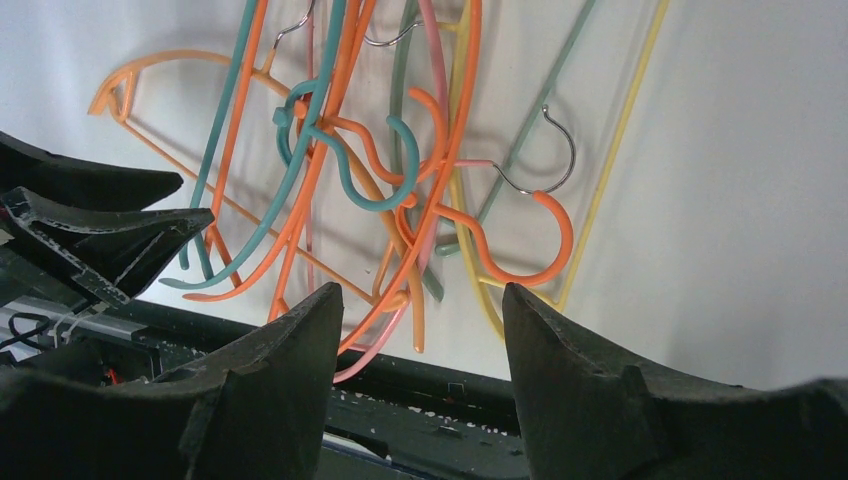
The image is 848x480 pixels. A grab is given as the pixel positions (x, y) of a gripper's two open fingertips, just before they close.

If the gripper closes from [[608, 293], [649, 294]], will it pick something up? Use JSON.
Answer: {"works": false, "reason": "misses"}

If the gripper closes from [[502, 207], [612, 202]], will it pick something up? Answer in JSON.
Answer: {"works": true}

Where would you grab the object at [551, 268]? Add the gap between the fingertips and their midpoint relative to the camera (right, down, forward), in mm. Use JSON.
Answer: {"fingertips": [[556, 301], [565, 163]], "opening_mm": 89, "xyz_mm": [84, -4, 274]}

